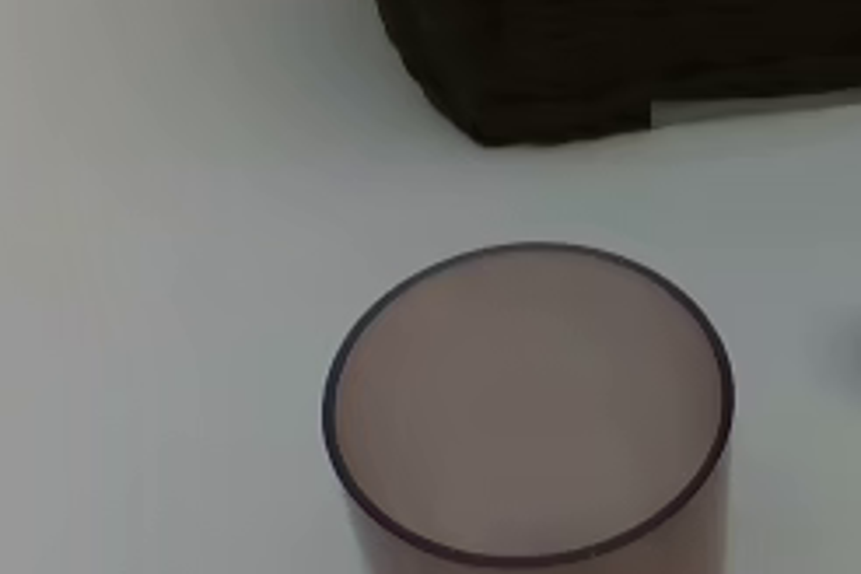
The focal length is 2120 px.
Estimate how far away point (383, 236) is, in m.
0.50
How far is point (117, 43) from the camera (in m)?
0.54
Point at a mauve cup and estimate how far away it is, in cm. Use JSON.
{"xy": [533, 400], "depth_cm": 38.1}
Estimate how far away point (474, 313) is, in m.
0.37
